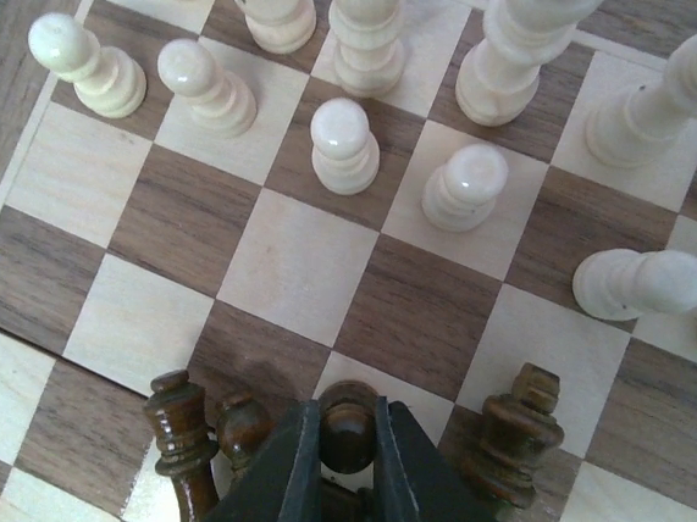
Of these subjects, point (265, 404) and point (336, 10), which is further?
point (265, 404)

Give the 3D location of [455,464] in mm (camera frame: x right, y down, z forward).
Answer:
(24, 46, 108)

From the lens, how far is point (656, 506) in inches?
4.14

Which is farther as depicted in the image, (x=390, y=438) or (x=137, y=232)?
(x=137, y=232)

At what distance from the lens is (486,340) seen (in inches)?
4.32

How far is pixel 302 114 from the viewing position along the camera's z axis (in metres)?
0.116

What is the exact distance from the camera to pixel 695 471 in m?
0.105

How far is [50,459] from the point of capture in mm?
115

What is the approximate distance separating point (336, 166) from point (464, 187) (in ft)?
0.091

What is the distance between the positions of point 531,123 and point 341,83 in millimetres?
46

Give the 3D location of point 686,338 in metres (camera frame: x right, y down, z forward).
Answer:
(0.076, 0.017, 0.107)

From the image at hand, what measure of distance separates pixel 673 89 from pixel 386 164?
5.7cm

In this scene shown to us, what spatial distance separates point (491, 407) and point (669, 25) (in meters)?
0.099

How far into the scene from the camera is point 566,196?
11.1 cm

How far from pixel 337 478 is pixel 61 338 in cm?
7.6

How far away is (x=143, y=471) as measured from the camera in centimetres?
11.3

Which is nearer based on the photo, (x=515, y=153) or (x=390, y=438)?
(x=390, y=438)

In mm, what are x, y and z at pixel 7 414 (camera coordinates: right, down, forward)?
(-85, 38, 116)

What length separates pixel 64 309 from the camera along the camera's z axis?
0.382ft

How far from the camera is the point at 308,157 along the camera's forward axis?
0.378 feet

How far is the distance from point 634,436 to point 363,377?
0.202ft
